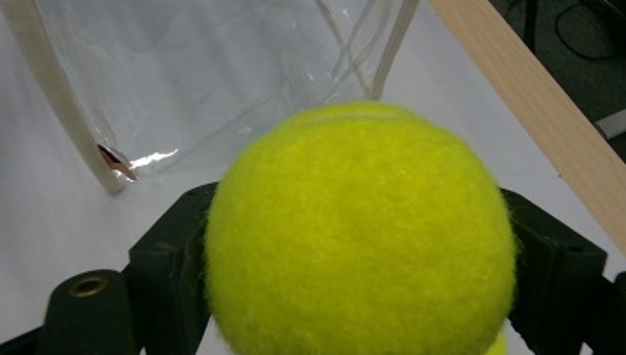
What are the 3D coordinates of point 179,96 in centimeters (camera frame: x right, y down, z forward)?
(-10.8, -6.5, 30.3)

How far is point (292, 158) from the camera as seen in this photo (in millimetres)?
64

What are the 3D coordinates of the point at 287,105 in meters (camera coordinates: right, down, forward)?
(-0.021, -0.060, 0.314)

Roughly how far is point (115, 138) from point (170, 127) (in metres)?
0.040

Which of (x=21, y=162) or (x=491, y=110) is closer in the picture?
(x=21, y=162)

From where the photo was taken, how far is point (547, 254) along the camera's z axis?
0.069 metres

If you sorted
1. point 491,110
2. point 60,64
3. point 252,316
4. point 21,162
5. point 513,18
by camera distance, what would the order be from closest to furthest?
point 252,316
point 60,64
point 21,162
point 491,110
point 513,18

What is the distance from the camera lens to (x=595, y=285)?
67 millimetres

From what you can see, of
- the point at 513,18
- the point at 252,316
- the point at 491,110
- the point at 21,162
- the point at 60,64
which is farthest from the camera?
the point at 513,18

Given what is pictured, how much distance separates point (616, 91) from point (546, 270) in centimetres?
158.8

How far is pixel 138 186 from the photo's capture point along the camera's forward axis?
0.269 meters

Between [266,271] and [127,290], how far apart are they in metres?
0.025

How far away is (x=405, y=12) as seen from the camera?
24.6cm

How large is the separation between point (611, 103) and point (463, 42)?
120.2 cm

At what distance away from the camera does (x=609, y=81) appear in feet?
4.202

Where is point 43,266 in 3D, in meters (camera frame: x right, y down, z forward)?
(-0.173, 0.058, 0.239)

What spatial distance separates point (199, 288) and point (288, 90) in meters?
0.264

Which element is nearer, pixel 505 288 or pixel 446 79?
pixel 505 288

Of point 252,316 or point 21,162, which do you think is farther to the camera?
point 21,162

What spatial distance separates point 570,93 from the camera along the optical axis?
1.238m

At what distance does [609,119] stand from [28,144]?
147.0 cm

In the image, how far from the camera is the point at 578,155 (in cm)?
35.5

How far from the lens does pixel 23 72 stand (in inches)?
11.59
